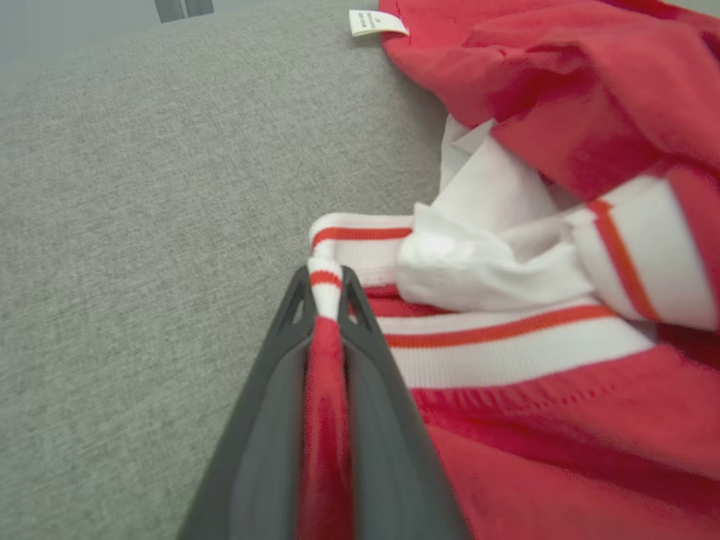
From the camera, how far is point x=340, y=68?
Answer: Roughly 183 mm.
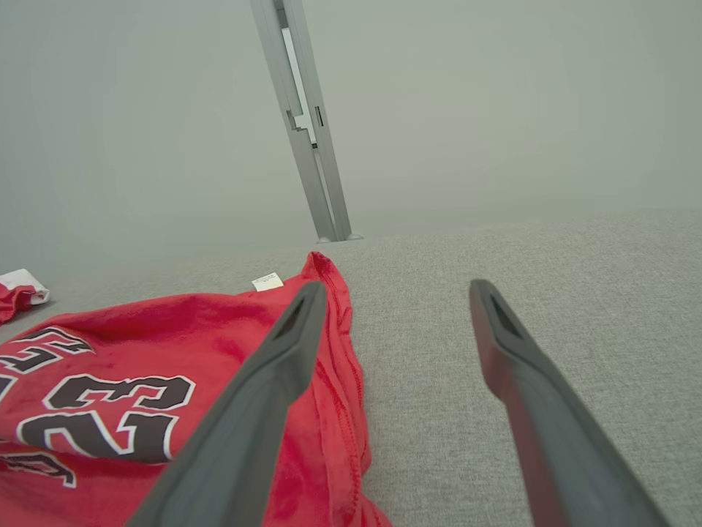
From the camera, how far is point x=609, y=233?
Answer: Roughly 351 mm.
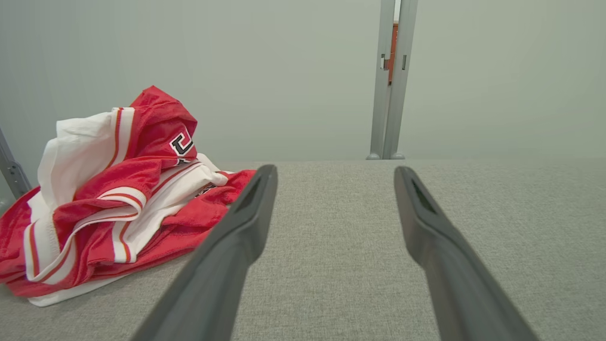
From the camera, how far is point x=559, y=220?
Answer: Roughly 309 mm.
